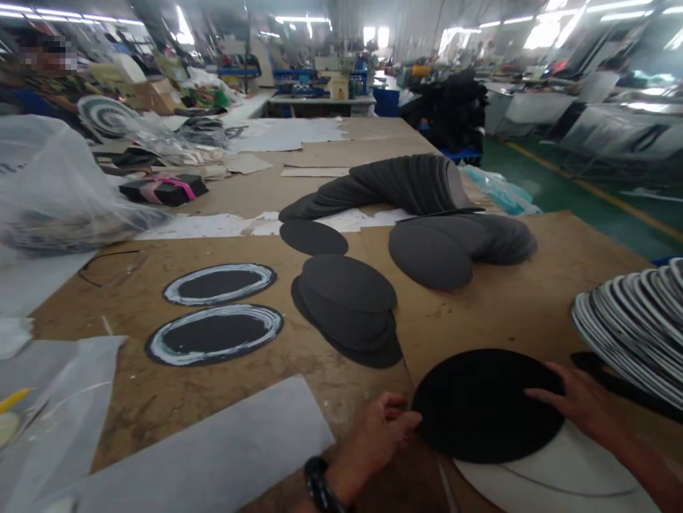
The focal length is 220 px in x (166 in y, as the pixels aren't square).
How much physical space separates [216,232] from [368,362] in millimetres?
616

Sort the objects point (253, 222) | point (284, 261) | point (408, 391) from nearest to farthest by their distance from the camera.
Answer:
point (408, 391), point (284, 261), point (253, 222)

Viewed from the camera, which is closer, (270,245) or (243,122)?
(270,245)

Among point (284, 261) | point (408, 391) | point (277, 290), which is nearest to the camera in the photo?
point (408, 391)

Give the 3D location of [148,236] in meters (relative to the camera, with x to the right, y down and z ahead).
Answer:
(-0.556, -0.077, 0.674)

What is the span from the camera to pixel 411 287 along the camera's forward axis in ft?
1.642

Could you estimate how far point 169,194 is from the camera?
0.761 m

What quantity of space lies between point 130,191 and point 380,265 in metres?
0.868

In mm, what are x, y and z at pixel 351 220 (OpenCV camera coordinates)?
(35, -150, 696)

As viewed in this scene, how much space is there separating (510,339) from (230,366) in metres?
0.524

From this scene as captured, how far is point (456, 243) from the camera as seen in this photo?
1.501 ft

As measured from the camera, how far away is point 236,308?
0.485 meters

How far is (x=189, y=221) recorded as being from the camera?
28.37 inches

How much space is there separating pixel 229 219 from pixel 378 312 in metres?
0.601

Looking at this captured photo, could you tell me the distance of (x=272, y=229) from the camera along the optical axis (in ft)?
2.244

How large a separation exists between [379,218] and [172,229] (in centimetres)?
63.2

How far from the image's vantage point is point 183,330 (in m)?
0.455

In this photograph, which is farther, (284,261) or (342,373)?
(284,261)

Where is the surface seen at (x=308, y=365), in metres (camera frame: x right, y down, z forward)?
(-0.056, 0.253, 0.397)

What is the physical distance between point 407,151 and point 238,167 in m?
0.845

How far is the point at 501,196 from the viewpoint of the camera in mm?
1577

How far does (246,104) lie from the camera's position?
6.210ft
